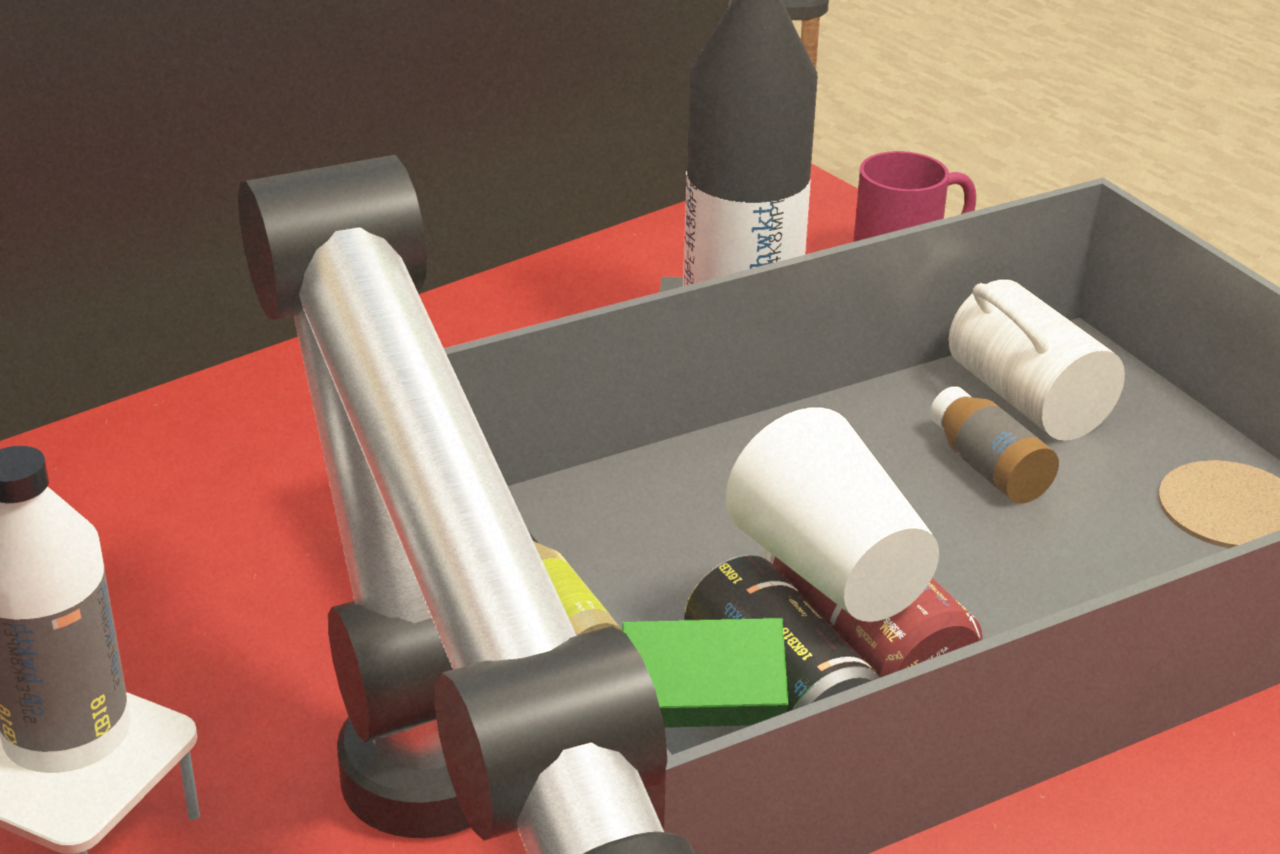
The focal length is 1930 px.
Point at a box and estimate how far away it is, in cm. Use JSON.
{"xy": [714, 669], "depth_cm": 104.4}
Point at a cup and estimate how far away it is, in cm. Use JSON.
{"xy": [832, 514], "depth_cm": 106.3}
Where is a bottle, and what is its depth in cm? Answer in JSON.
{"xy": [995, 445], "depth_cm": 130.0}
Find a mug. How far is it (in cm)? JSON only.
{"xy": [1036, 359], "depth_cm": 134.8}
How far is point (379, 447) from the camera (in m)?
0.907
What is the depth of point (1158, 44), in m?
4.024
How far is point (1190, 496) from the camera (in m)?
1.312
